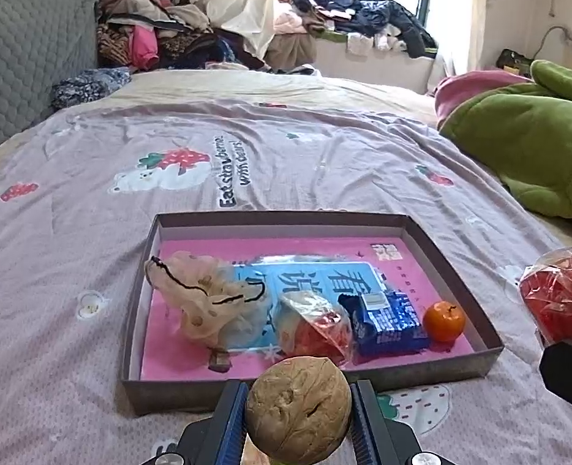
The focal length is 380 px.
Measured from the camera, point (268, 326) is 31.2 cm away.
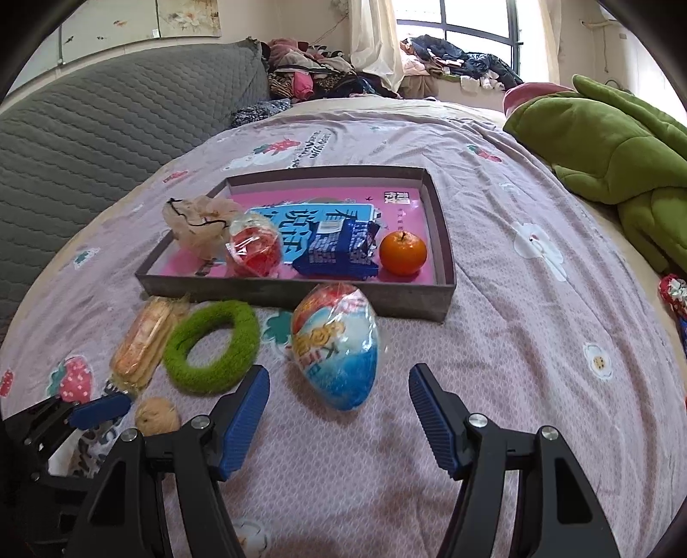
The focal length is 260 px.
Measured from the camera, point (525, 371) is 13.9 cm away.
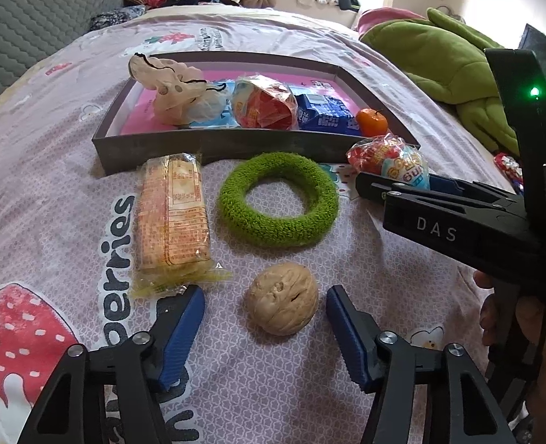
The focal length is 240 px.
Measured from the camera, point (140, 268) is 10.4 cm away.
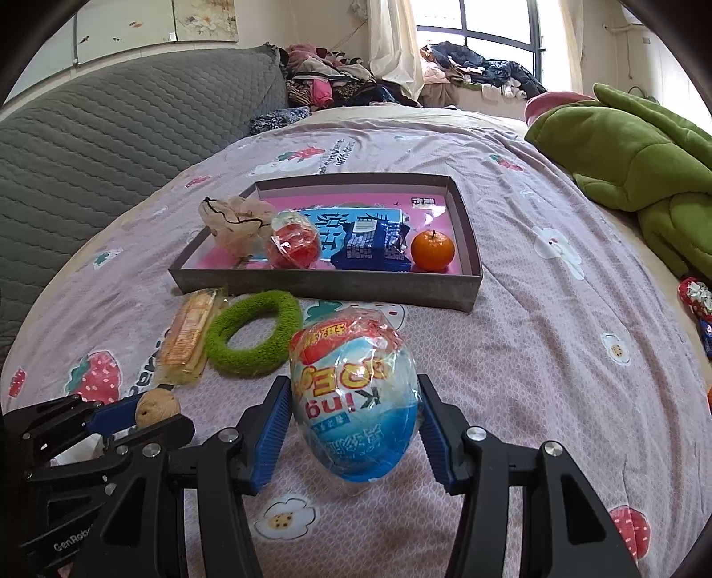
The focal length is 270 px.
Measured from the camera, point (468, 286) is 19.0 cm away.
